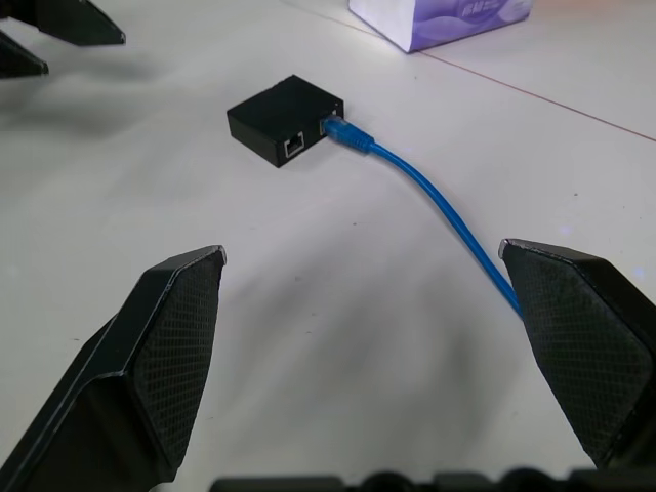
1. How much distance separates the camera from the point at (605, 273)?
about 7.2 centimetres
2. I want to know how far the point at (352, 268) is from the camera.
about 18.1 centimetres
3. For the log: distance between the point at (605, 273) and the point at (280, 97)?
about 20.7 centimetres
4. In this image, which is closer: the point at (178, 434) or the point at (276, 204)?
the point at (178, 434)
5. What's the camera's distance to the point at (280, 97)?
about 24.0 centimetres
